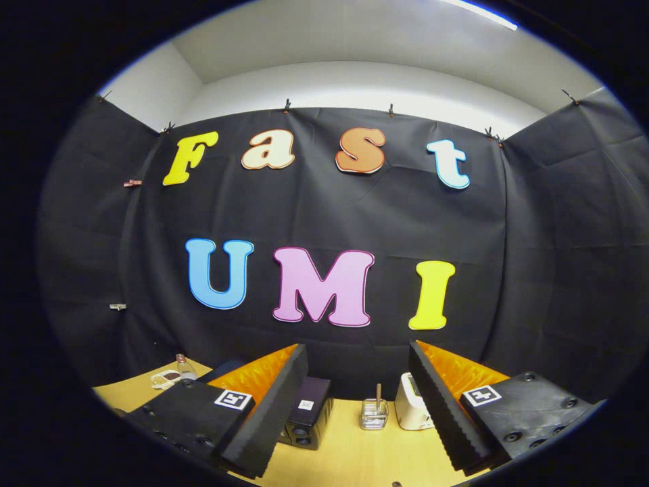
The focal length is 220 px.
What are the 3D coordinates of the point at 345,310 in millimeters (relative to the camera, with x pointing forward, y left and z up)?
(720, -68, -264)

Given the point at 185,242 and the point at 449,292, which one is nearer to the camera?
the point at 449,292

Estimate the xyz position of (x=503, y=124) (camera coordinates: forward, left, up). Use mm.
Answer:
(740, -1005, 839)

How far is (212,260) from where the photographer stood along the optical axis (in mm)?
804

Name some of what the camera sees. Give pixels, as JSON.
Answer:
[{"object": "small glass bottle", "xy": [182, 366]}, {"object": "wooden table", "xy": [353, 454]}]

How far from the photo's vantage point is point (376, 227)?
2.442 ft

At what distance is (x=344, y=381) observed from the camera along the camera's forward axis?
69.2 centimetres

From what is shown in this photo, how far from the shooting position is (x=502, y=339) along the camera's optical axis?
59.6 centimetres

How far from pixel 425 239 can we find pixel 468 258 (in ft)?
0.67

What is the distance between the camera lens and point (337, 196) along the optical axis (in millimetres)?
776

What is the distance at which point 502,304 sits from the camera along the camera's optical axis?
645 mm

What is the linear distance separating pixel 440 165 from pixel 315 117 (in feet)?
1.96

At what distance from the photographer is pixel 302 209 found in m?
0.78

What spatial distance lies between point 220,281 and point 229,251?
5.64 inches

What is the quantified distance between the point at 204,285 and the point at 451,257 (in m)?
0.99

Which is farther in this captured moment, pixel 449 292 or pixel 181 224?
pixel 181 224

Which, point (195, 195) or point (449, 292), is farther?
point (195, 195)

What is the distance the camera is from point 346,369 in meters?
0.70
